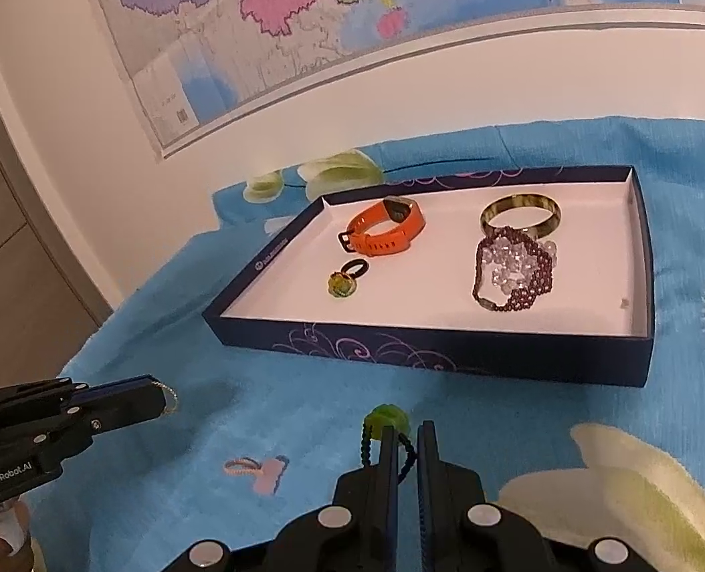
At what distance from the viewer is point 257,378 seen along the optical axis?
26.5cm

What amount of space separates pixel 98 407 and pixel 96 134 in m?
0.857

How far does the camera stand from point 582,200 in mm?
277

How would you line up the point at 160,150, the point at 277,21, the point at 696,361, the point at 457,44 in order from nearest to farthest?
1. the point at 696,361
2. the point at 457,44
3. the point at 277,21
4. the point at 160,150

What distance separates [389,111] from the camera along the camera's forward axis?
0.429 m

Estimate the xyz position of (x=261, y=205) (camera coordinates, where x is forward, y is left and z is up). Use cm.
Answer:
(58.4, 13.4, 11.9)

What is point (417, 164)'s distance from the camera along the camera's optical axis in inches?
16.70

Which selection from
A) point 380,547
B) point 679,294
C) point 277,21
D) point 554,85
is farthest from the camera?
point 277,21

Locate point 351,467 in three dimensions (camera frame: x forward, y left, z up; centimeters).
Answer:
(17.9, 0.2, -8.5)

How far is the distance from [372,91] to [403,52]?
61 mm

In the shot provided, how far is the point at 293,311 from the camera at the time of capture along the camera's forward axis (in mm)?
312

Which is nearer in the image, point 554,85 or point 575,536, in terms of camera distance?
point 575,536

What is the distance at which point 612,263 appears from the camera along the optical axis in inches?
8.50

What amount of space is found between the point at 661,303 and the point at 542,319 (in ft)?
0.231

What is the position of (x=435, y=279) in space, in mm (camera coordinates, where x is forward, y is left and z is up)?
(272, -55, 5)

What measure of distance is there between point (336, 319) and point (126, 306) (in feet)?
1.221

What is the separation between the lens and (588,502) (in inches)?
4.62

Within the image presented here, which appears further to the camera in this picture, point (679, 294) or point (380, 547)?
point (679, 294)

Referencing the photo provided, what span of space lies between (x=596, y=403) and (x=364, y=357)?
0.421ft

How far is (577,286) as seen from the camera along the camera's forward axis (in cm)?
21.3

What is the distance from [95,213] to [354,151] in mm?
922

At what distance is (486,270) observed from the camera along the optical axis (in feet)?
0.812
